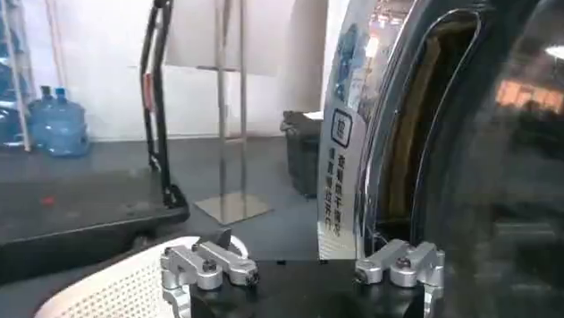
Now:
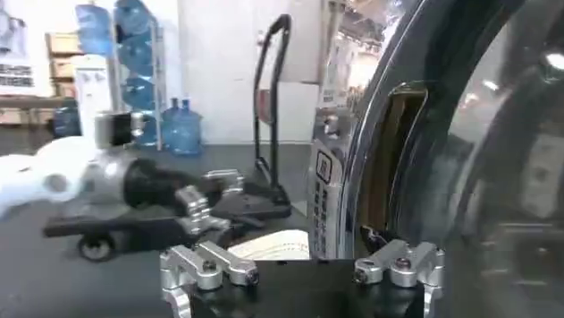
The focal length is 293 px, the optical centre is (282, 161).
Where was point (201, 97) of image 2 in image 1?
[83, 85]
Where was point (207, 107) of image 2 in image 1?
[92, 98]
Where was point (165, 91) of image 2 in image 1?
[32, 78]
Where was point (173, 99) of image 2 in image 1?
[44, 88]
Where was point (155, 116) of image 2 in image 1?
[17, 108]
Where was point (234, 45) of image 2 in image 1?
[123, 25]
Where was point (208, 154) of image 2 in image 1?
[97, 154]
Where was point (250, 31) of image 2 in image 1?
[142, 11]
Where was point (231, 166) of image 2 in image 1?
[124, 166]
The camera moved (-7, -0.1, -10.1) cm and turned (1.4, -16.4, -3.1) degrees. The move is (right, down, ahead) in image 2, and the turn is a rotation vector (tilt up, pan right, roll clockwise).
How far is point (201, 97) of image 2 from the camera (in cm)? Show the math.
In image 1: (83, 85)
Lens distortion: small
Without the rotation = (83, 85) rotated by (-1.4, 16.4, 3.1) degrees = (192, 95)
Parallax in x = 192 − 201 = -9 px, too small to triangulate
Estimated depth ≈ 289.6 cm
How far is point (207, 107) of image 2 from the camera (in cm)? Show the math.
In image 1: (92, 98)
Lens distortion: small
Without the rotation = (92, 98) rotated by (-1.4, 16.4, 3.1) degrees = (198, 106)
Parallax in x = 198 − 207 = -9 px, too small to triangulate
Estimated depth ≈ 292.2 cm
